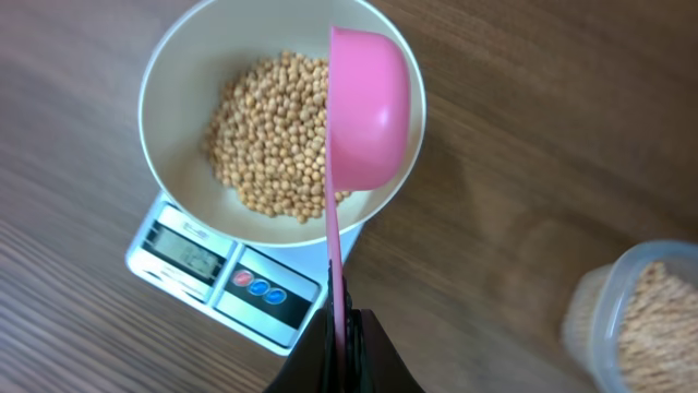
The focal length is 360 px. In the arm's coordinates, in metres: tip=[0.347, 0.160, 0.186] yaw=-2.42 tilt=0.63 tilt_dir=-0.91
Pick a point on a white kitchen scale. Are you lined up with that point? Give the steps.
White kitchen scale: at (253, 285)
Going straight down, the gripper lands at: (344, 326)
Error right in the picture ≈ -0.062 m
Error up in the picture ≈ 0.002 m
Picture right, in the arm's axes = (cos(yaw), sin(yaw)) = (cos(-2.42), sin(-2.42)) = (-0.751, -0.661)
Picture up, in the arm's axes = (-sin(yaw), cos(yaw)) = (0.661, -0.751)
Move = error right · picture right + error up · picture up = -0.062 · (-0.751, -0.661) + 0.002 · (0.661, -0.751) = (0.048, 0.039) m
Target = tip + move = (0.347, 0.160) + (0.048, 0.039) = (0.395, 0.199) m
Distance to move = √(0.048² + 0.039²) = 0.062 m
Lined up (within 0.02 m)? 0.062 ≥ 0.02, so no
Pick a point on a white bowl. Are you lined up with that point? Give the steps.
White bowl: at (231, 32)
Going straight down, the gripper lands at: (344, 326)
Error right in the picture ≈ -0.074 m
Error up in the picture ≈ 0.172 m
Picture right, in the arm's axes = (cos(yaw), sin(yaw)) = (cos(-2.42), sin(-2.42)) = (-0.751, -0.661)
Picture up, in the arm's axes = (-sin(yaw), cos(yaw)) = (0.661, -0.751)
Move = error right · picture right + error up · picture up = -0.074 · (-0.751, -0.661) + 0.172 · (0.661, -0.751) = (0.169, -0.080) m
Target = tip + move = (0.347, 0.160) + (0.169, -0.080) = (0.516, 0.080) m
Distance to move = √(0.169² + (-0.080)²) = 0.187 m
Lined up (within 0.02 m)? 0.187 ≥ 0.02, so no
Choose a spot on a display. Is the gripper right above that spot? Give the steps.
Display: at (172, 246)
Going straight down, the gripper lands at: (344, 326)
Error right in the picture ≈ -0.127 m
Error up in the picture ≈ 0.032 m
Picture right, in the arm's axes = (cos(yaw), sin(yaw)) = (cos(-2.42), sin(-2.42)) = (-0.751, -0.661)
Picture up, in the arm's axes = (-sin(yaw), cos(yaw)) = (0.661, -0.751)
Move = error right · picture right + error up · picture up = -0.127 · (-0.751, -0.661) + 0.032 · (0.661, -0.751) = (0.117, 0.060) m
Target = tip + move = (0.347, 0.160) + (0.117, 0.060) = (0.464, 0.220) m
Distance to move = √(0.117² + 0.060²) = 0.131 m
Lined up (within 0.02 m)? 0.131 ≥ 0.02, so no
